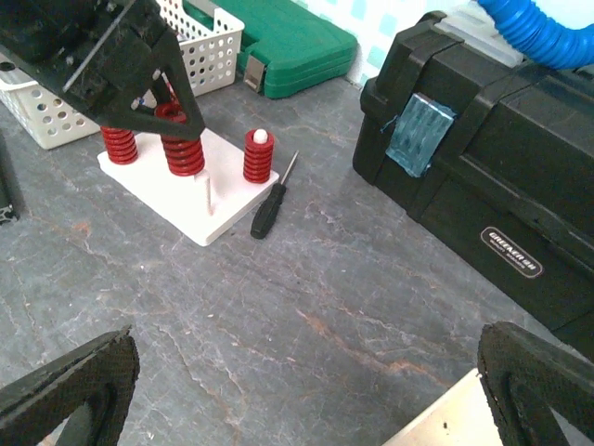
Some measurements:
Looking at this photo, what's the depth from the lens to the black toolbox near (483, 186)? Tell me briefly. Approximately 31.0 centimeters.
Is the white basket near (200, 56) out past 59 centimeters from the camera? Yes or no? no
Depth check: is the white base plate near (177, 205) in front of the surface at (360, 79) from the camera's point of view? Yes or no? yes
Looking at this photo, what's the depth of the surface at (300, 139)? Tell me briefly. Maybe 47.0 centimeters.
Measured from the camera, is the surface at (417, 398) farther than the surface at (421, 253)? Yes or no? no
